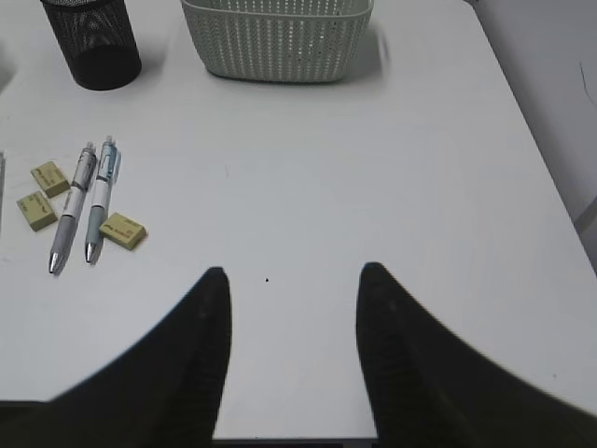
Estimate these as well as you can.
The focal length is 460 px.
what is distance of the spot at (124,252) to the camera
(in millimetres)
378mm
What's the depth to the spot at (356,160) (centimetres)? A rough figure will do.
45cm
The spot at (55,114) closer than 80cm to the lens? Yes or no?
yes
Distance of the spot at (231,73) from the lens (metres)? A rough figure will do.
0.51m
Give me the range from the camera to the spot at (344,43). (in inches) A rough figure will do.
19in
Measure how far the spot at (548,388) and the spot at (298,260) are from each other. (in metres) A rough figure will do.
0.20m
